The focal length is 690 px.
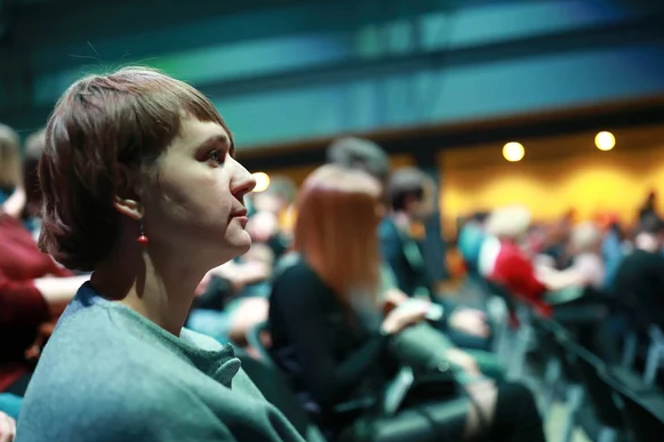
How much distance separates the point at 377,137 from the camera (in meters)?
7.80

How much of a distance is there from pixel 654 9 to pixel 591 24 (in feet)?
1.97

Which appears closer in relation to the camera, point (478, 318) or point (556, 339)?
point (556, 339)

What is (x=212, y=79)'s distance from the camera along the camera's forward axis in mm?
7977

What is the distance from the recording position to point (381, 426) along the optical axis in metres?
2.06

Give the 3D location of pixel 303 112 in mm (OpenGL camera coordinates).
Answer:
(-322, 1222, -7771)

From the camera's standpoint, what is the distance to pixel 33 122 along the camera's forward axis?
7.83 m

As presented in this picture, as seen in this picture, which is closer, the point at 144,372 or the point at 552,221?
the point at 144,372

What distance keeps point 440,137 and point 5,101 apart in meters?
5.14

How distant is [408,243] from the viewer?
12.2 feet

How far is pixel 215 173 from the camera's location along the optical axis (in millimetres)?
968

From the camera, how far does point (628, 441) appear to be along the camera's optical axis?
2.30m

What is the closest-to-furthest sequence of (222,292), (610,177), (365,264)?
1. (365,264)
2. (222,292)
3. (610,177)

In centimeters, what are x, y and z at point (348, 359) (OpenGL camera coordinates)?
(5, -44, -219)

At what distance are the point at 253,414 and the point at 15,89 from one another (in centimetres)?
839

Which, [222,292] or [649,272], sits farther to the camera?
[649,272]

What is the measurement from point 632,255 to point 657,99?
9.66ft

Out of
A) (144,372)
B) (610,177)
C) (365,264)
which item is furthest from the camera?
(610,177)

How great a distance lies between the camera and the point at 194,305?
318 cm

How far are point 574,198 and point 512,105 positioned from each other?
1216mm

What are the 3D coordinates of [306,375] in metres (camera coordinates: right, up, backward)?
(-0.08, -0.47, -2.11)

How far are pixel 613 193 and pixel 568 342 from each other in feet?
16.6

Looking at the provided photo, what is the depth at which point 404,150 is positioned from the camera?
309 inches
